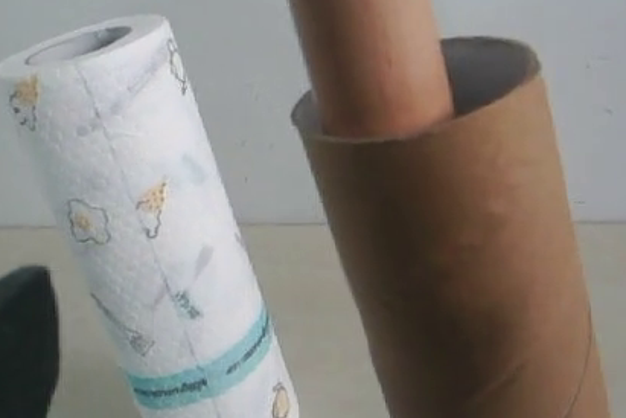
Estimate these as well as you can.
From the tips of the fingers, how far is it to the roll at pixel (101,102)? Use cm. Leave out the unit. 24.7
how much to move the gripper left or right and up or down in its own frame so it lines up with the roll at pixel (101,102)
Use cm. 11.6 to the left, 3.7 down
